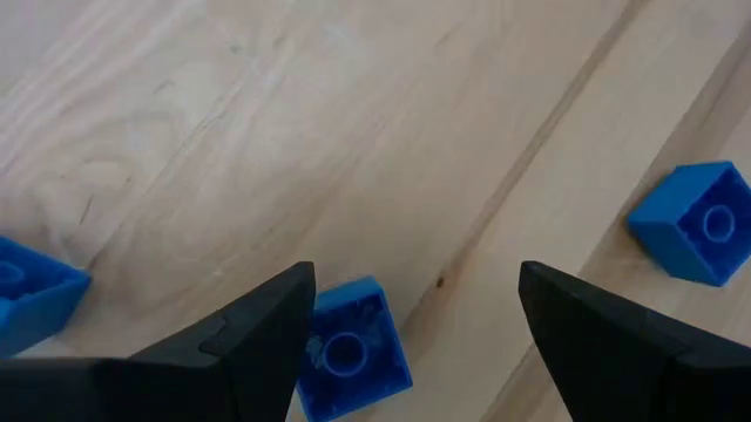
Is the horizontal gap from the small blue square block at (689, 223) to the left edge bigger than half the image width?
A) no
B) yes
B)
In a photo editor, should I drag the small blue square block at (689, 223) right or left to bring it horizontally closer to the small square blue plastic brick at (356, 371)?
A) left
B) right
A)
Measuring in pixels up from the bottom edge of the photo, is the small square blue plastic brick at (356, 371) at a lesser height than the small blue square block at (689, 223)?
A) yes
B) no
A)
